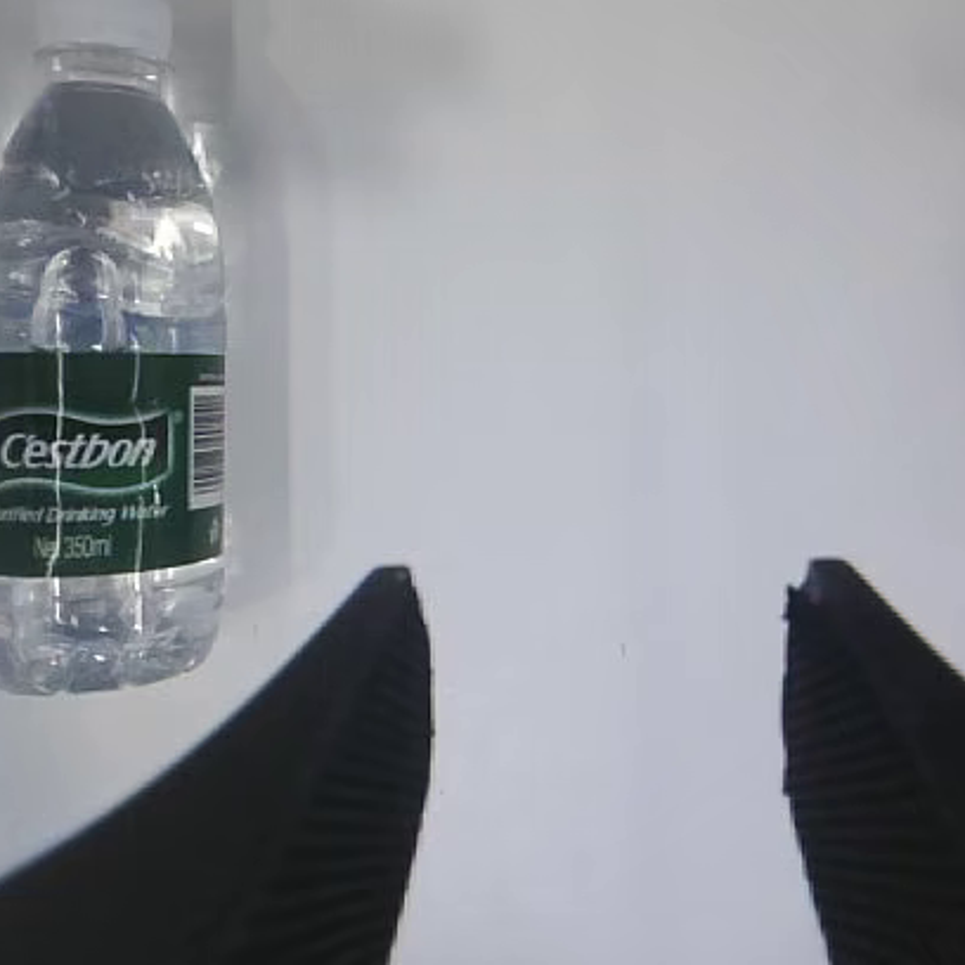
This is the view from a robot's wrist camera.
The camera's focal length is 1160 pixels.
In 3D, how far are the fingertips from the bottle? 20.7 cm.
